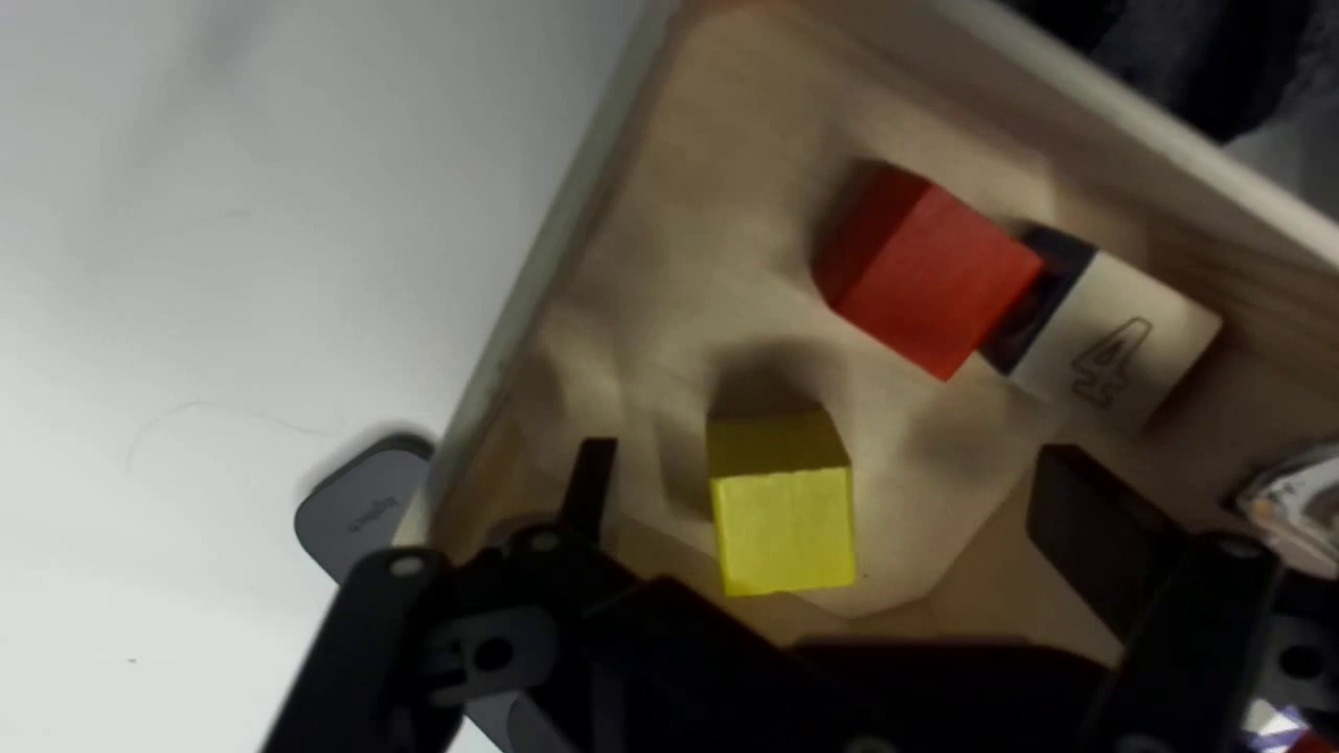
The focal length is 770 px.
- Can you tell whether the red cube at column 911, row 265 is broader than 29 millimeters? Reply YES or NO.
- YES
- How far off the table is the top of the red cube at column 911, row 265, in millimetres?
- about 34 millimeters
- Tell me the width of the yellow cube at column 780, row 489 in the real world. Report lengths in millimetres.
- about 29 millimeters
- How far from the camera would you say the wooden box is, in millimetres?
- about 178 millimeters
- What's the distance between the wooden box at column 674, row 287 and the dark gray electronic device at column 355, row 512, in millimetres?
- about 102 millimeters
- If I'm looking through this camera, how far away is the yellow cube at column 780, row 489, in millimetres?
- about 160 millimeters
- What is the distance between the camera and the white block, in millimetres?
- about 147 millimeters
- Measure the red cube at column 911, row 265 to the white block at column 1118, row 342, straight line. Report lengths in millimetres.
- about 43 millimeters
